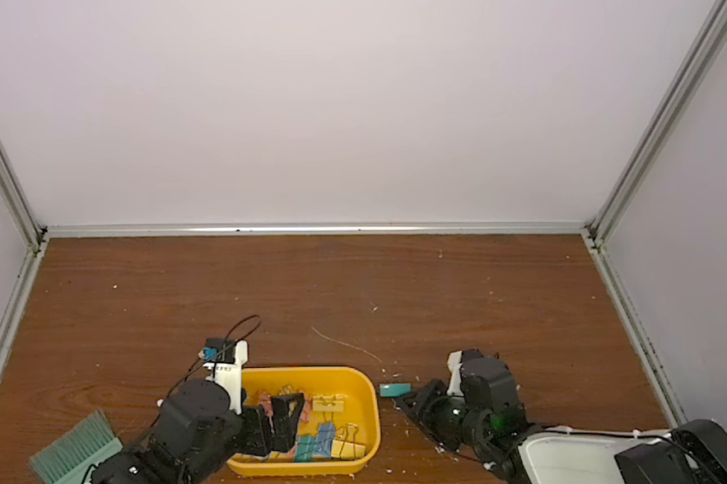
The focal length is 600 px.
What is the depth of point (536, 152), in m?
1.110
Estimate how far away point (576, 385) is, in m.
1.014
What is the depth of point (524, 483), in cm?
67.9
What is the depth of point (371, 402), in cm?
91.2
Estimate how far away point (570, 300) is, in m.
1.130
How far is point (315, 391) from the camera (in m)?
0.984
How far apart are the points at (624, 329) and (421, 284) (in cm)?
37.4
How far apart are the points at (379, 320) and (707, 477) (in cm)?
62.4
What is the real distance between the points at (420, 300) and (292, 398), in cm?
46.4
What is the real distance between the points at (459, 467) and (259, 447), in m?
0.365
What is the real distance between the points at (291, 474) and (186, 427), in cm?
35.5
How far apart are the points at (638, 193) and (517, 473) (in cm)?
74.7
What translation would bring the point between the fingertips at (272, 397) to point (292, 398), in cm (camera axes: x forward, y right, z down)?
-6.2, 2.6, -1.1
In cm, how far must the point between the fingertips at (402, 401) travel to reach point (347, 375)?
9.9
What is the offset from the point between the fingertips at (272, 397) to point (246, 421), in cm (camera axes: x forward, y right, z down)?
-9.9, -3.0, 0.9
